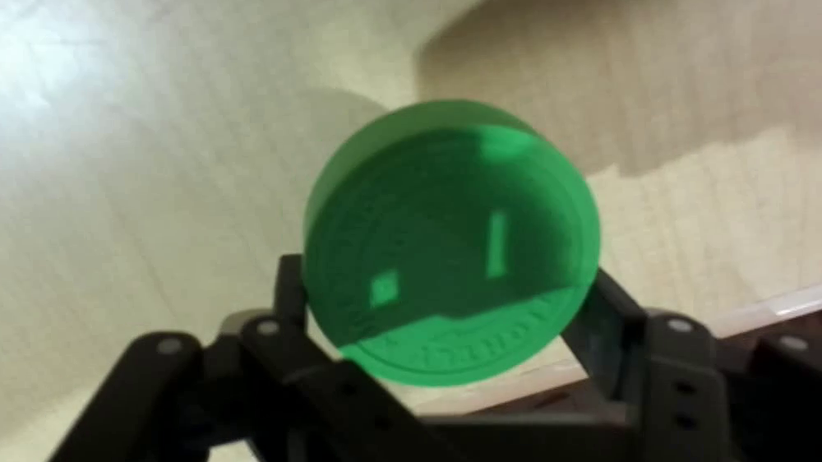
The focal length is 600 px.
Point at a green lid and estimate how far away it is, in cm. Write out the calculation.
Position in the image: (454, 325)
Opposite edges: (304, 243), (599, 243)
Apparent span = 599 - 304 = 295 px
Actual span ~ 6.7 cm
Depth = focal length * actual span / apparent span = 600 * 6.7 / 295 = 13.6 cm
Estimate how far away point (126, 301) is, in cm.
24.5
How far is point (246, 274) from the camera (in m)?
0.240
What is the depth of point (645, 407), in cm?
9.1
